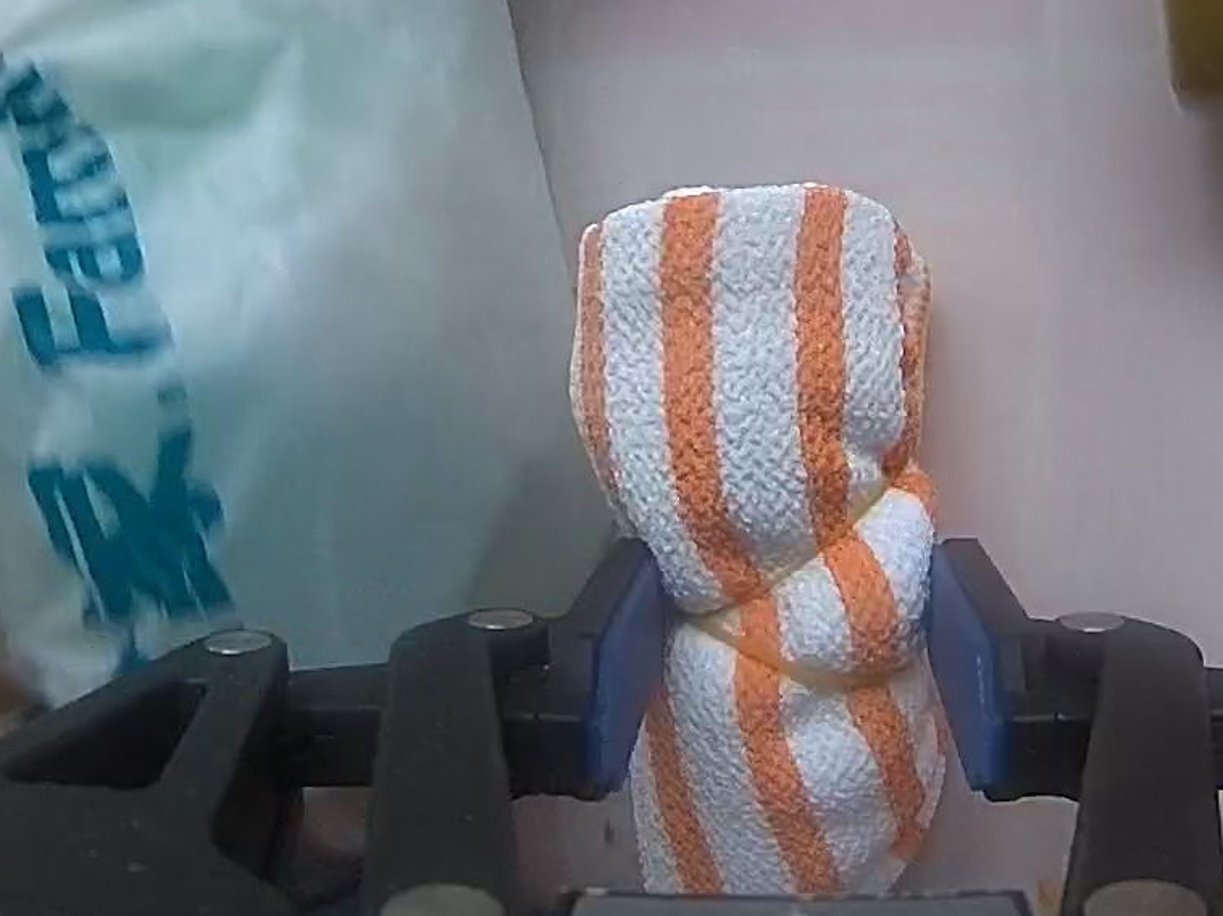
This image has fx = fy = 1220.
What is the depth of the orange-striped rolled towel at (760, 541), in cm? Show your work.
Physical size ≈ 3.3 cm
Endpoints: (645, 546), (935, 535)
Size in pixels = √((935 - 645)² + (546 - 535)²) = 290 px
Distance from the camera = focal length × physical size / size in pixels = 1220 × 3.3 / 290 = 13.9 cm
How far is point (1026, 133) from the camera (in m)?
0.192
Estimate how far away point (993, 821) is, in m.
0.198
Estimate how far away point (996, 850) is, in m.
0.198
